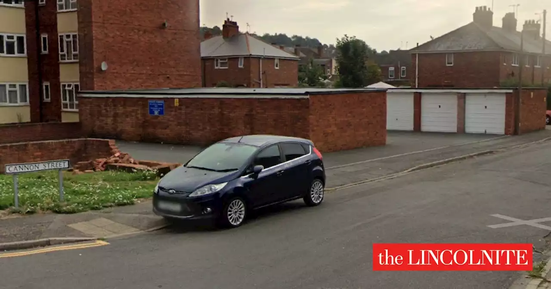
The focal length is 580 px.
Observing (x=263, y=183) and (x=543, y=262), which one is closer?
(x=543, y=262)

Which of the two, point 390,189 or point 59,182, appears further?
point 390,189

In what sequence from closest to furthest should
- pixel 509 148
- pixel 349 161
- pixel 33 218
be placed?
pixel 33 218 < pixel 349 161 < pixel 509 148

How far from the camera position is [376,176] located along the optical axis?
675 inches

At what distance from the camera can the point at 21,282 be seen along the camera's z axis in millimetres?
7117

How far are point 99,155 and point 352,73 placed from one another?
37.0 meters

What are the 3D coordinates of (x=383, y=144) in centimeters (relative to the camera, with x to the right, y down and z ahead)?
(485, 1, 2608)

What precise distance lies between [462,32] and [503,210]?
4171cm

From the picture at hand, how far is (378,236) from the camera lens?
9516mm

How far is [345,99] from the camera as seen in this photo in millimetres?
23625

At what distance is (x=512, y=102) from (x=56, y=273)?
3019cm

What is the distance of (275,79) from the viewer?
57.9 meters

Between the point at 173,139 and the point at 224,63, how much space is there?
30.6 meters

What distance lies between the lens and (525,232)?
986 centimetres

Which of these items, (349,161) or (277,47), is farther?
(277,47)

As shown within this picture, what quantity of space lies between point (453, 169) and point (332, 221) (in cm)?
972

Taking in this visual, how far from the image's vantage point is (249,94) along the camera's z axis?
23547 mm

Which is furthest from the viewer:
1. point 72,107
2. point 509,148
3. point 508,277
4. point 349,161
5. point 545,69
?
point 545,69

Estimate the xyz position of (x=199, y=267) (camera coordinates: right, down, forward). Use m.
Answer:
(-1.01, 1.66, 7.79)

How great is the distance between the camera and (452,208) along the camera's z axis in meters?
12.0

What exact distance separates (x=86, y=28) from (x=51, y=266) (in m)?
25.6

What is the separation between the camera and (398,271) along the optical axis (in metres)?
7.68

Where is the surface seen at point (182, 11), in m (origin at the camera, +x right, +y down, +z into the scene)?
(-5.83, -8.34, 36.31)
